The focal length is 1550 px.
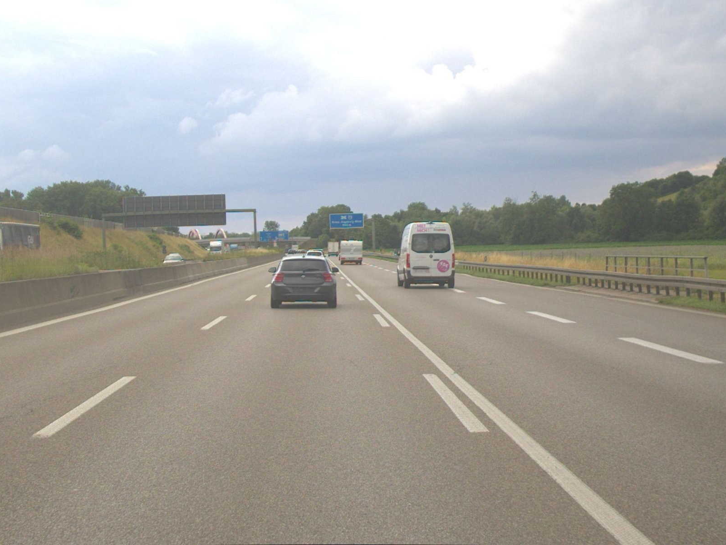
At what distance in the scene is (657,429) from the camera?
1353 cm

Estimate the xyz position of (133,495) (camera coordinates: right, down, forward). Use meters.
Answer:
(-1.44, 1.40, 9.76)

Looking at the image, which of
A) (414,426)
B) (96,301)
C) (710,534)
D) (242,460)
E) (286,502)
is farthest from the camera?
(96,301)

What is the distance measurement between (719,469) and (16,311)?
23.4 metres

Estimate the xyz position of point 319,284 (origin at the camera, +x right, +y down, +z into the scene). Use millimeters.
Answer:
(-1113, 305, 39650)

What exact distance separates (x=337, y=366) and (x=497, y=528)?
39.3ft

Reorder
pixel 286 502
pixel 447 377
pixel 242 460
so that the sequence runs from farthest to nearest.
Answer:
pixel 447 377 → pixel 242 460 → pixel 286 502

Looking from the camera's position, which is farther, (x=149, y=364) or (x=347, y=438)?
(x=149, y=364)

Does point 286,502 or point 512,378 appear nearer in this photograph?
point 286,502

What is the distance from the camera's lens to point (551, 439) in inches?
500

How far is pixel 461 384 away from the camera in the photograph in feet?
58.6

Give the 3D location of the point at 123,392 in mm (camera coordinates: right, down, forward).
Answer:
(-2595, 1291, 16824)

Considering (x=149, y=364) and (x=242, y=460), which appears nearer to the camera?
(x=242, y=460)

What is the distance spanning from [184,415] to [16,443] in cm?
238

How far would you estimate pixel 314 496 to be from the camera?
9.79m

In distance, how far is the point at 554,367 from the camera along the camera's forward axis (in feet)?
66.7

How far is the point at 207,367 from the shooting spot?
2024cm

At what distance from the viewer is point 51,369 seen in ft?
66.0

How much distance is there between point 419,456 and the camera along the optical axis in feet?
38.2

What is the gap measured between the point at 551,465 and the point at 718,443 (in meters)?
1.94

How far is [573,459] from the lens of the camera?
11.5 metres

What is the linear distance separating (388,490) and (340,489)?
0.31m

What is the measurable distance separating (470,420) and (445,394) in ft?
8.50
